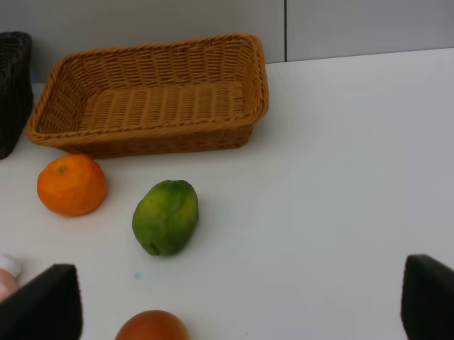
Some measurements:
The camera sees the light tan basket at a depth of 25.0 in.
The camera sees the red-orange fruit at a depth of 13.7 in.
Tip to tip, the light tan basket measures about 11.7 in.
